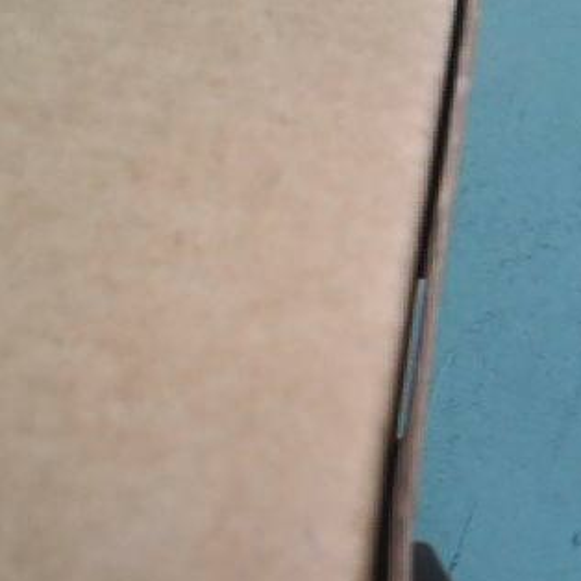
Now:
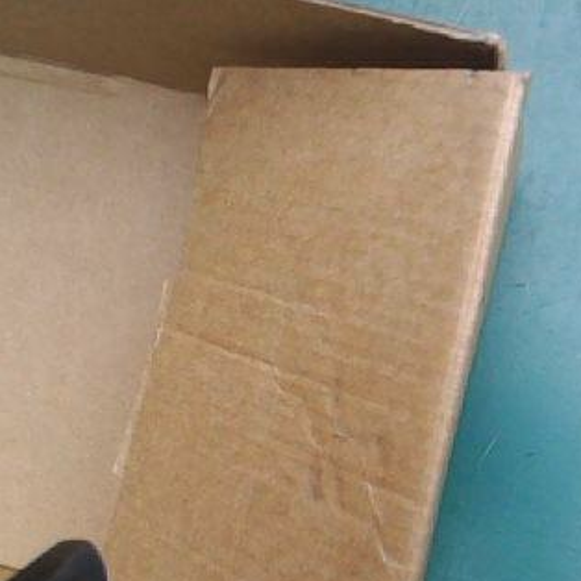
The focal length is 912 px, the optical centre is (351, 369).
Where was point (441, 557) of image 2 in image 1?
out of view
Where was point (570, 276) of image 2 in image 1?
out of view
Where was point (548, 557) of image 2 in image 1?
out of view
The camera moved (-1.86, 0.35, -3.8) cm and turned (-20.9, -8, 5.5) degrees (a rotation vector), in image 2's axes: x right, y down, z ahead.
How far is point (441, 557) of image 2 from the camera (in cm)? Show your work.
Same point in image 1: out of view, so can't triangulate
Depth: about 30.3 cm
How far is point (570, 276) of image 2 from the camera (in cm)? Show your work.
Same point in image 1: out of view, so can't triangulate
Depth: about 29.9 cm
